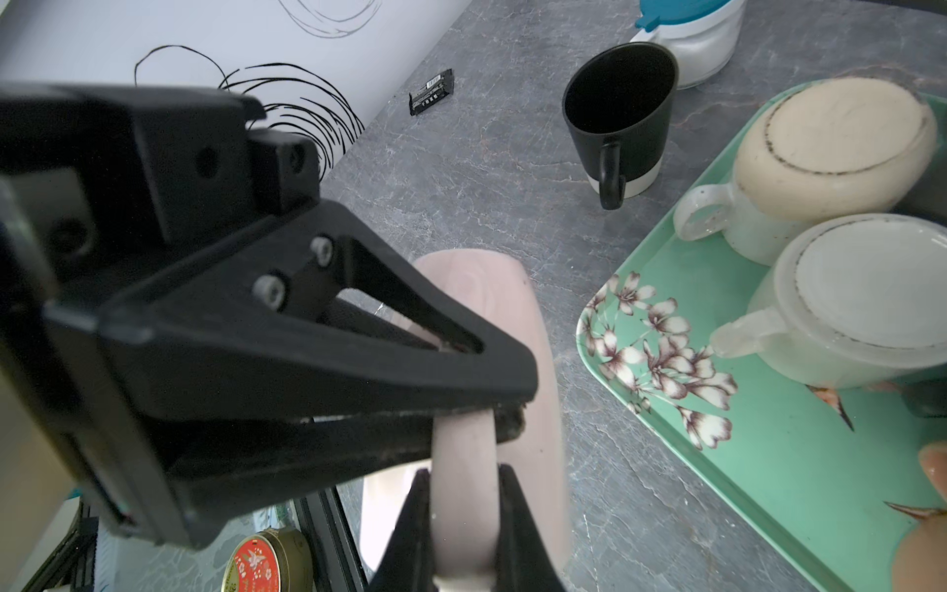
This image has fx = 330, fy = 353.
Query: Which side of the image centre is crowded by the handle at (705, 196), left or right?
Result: right
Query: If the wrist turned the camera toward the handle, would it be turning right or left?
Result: right
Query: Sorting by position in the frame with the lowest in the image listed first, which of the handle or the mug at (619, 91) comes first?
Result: the handle
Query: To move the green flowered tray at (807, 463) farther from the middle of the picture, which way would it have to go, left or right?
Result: right
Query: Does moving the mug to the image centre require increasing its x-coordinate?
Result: no
